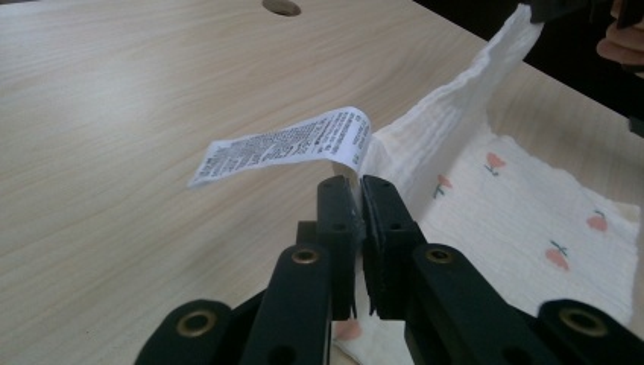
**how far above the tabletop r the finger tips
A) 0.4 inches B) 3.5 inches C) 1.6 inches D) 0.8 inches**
B

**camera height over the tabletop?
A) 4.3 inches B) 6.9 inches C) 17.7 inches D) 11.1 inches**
B

